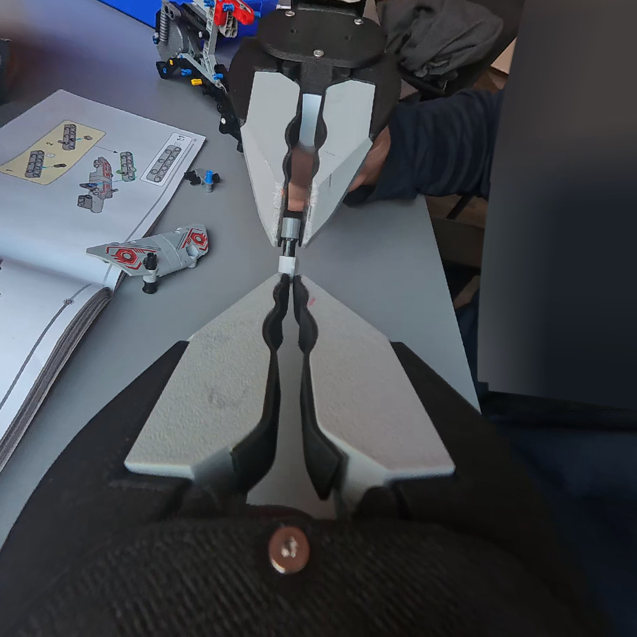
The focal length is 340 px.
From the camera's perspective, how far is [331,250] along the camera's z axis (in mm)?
275

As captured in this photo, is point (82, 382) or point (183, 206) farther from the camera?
point (183, 206)

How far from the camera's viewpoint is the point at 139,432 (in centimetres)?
6.9

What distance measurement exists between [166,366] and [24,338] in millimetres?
98

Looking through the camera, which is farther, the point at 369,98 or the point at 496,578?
the point at 369,98

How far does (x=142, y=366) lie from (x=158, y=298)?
0.044 meters

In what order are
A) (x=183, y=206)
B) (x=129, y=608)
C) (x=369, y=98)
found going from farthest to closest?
(x=183, y=206), (x=369, y=98), (x=129, y=608)

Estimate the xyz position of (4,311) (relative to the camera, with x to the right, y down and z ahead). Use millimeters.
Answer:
(-134, -3, 136)

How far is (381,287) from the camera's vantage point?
270mm

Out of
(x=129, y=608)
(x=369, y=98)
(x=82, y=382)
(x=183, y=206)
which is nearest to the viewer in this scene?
(x=129, y=608)

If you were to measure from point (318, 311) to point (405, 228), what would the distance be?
9.95 inches

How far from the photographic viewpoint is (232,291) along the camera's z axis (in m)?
0.216

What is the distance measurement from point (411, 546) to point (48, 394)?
0.163 metres

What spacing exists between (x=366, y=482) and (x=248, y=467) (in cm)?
2.4

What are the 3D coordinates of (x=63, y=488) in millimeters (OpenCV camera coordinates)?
(-46, 30, 58)

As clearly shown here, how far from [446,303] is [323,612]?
0.266 m

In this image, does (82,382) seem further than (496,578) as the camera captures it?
Yes

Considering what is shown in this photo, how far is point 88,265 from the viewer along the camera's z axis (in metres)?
0.181

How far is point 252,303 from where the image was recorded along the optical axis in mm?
111

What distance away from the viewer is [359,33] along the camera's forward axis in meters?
0.192

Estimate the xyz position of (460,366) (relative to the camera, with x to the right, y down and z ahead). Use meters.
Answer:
(0.097, 0.033, 0.249)

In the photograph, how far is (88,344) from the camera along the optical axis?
0.164 meters

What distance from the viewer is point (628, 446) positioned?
0.198m
